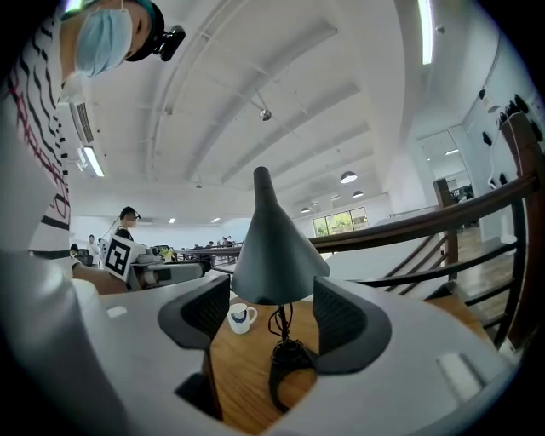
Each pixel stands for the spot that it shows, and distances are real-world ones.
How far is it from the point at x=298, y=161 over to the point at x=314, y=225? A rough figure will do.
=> 358 centimetres
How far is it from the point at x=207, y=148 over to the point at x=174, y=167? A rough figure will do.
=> 144 centimetres
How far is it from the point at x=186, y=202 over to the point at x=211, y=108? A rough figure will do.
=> 377 centimetres
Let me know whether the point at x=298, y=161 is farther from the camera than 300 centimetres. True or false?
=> True
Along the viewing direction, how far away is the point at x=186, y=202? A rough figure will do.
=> 469 centimetres
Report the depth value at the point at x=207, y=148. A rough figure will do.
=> 315 centimetres
